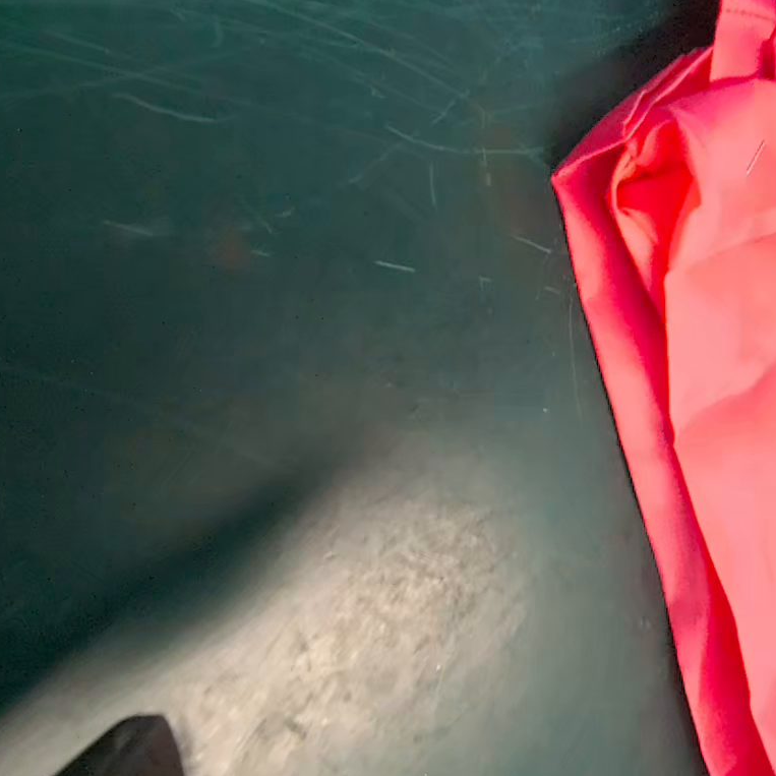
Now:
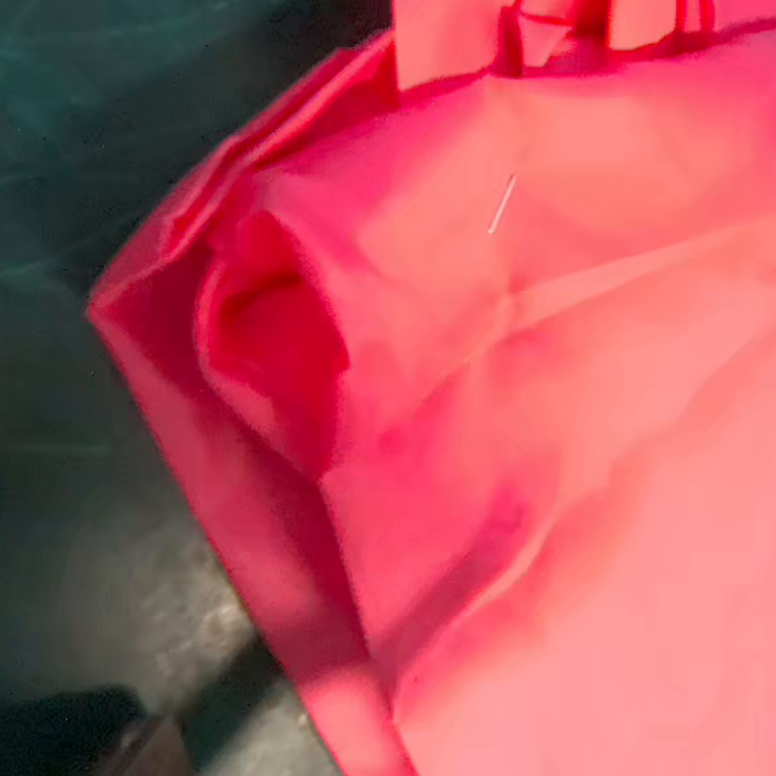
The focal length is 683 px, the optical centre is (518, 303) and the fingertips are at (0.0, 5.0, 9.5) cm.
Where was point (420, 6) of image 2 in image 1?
[727, 34]
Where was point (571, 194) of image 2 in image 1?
out of view
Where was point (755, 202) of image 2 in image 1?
out of view
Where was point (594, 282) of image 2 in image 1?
out of view
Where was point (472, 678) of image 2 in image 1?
[723, 447]
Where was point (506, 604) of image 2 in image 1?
[743, 403]
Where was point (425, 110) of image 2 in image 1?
[726, 92]
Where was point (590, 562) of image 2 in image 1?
out of view
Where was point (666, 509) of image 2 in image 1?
out of view
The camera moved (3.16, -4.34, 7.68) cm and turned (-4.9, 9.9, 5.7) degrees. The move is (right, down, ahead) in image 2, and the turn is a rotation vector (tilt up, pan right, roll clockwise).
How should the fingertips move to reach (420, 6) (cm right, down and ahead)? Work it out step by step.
In image 1: (727, 34)
Lens distortion: small
Corrected for the turn = (727, 34) rotated by (4.9, -9.9, -5.7) degrees = (579, -39)
Disparity in x = 579 - 420 = 159 px
Pixels from centre = 579 - 518 = 61 px
Depth = (focal length × move right - pixels from centre × move ahead) / disparity = (683 × 3.16 - 61 × 7.68) / 159 = (2158.28 - 468.48) / 159 = 1689.8 / 159 = 10.6 cm
Right of the camera ≈ -1.5 cm
Down from the camera ≈ -4.3 cm
Offset = (right, down, depth) - fingertips = (-1.5, -4.3, 10.6) - (0.0, 5.0, 9.5) = (-1.5, -9.3, 1.1) cm
Is that point where the fingertips would close? no
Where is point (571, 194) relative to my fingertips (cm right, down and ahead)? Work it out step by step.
In image 1: out of view, so can't triangulate
Depth by eye ≈ 12.4 cm
Right of the camera = (x - centre x) × depth / focal length = (571 - 518) × 12.4 / 683 = 1.0 cm
Down from the camera = (y - centre y) × depth / focal length = (194 - 303) × 12.4 / 683 = -2.0 cm
Offset = (right, down, depth) - fingertips = (1.0, -2.0, 12.4) - (0.0, 5.0, 9.5) = (1.0, -7.0, 2.9) cm
Is that point where the fingertips would close? no
